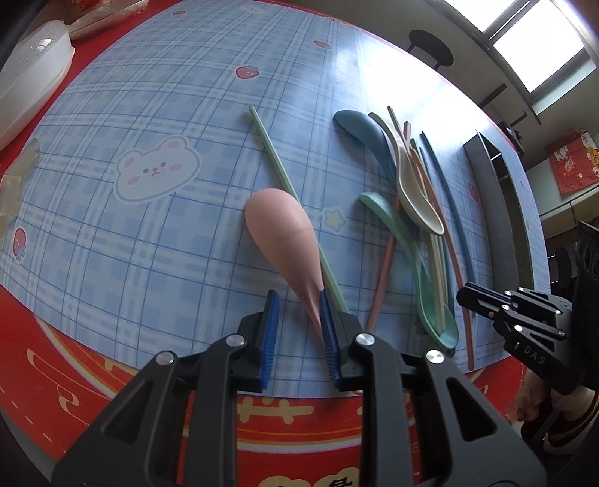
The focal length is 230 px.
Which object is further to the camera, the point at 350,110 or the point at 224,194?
the point at 350,110

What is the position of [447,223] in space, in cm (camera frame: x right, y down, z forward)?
(16.0, -1.8, 21.2)

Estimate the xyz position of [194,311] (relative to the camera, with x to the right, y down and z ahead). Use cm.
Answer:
(-6.2, 4.1, 12.2)

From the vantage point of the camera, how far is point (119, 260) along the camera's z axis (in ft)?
0.37

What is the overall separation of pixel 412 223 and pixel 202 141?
190 mm

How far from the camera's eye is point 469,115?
370mm

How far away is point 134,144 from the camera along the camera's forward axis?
0.443 feet

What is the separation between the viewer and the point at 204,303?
125mm

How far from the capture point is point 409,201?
0.509 feet

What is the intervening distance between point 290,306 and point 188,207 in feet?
0.30

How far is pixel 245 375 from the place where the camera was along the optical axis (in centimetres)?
6.3

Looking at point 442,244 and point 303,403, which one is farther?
point 442,244

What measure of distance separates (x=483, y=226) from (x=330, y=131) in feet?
0.80

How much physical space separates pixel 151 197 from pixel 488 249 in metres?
0.37

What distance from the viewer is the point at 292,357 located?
0.13 metres

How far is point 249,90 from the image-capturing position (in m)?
0.18

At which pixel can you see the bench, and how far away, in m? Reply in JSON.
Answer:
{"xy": [149, 243], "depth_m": 0.123}

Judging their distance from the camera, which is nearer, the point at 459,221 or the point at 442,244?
the point at 442,244
